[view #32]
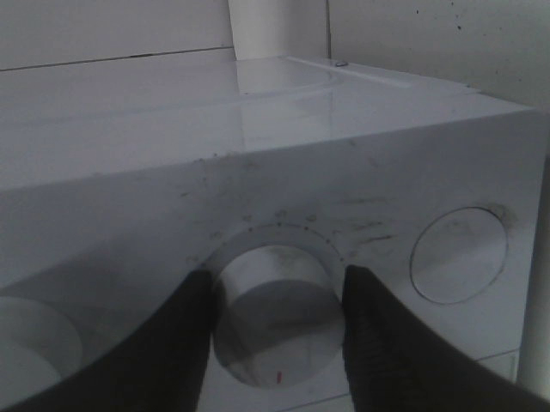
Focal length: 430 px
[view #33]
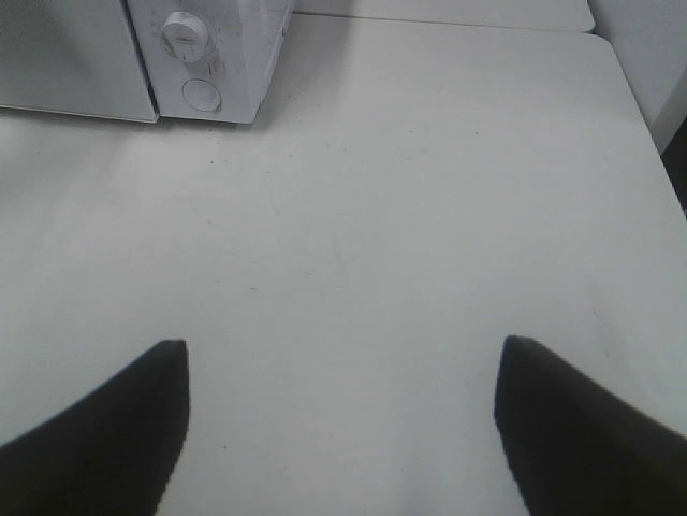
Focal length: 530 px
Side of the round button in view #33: left.
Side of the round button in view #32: right.
